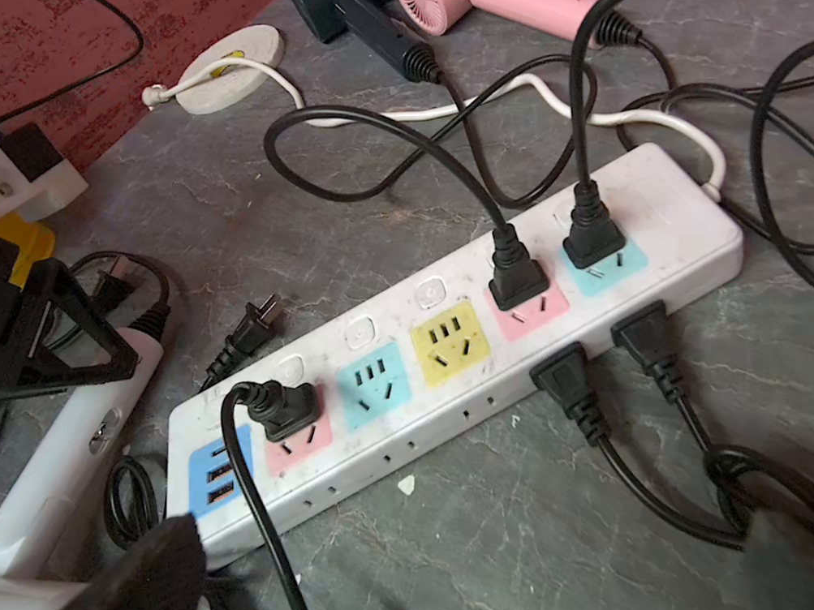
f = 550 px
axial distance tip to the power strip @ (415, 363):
0.15 m.
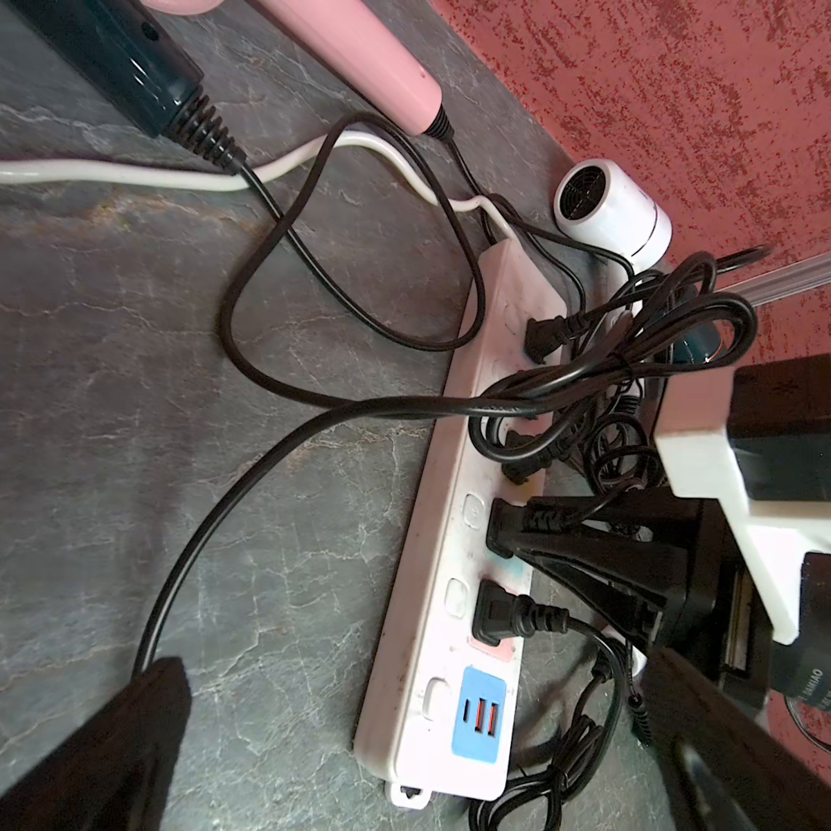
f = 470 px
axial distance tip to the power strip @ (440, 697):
0.07 m.
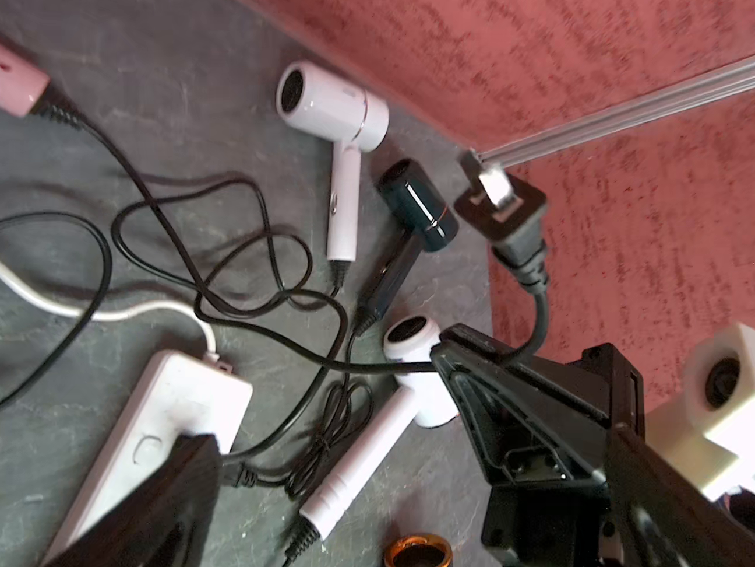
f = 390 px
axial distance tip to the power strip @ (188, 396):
0.15 m.
